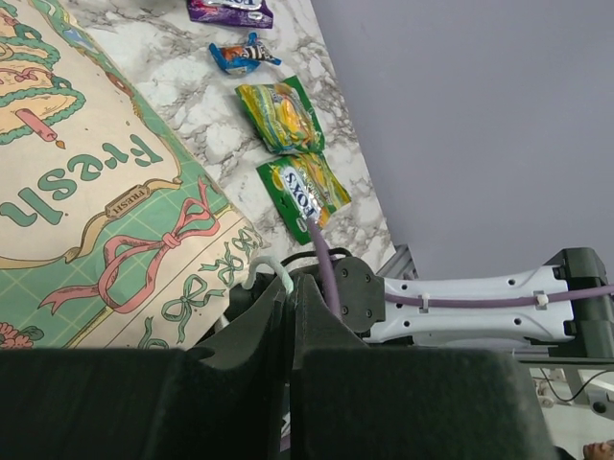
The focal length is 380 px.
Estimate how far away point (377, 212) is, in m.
0.837
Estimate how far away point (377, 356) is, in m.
0.033
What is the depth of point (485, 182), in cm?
75.4
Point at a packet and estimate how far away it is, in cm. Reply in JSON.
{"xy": [301, 184], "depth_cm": 58.6}
